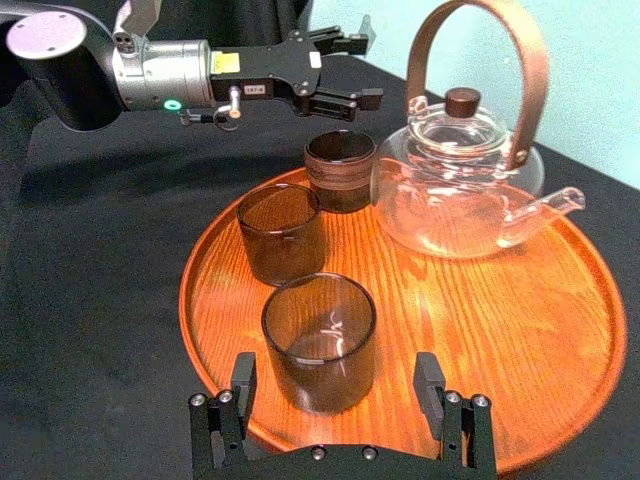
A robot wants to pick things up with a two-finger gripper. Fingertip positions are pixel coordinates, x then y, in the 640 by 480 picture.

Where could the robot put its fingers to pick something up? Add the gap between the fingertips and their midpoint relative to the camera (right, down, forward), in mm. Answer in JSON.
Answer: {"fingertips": [[252, 353], [392, 331]], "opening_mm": 86, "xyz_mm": [0, 59, 239]}

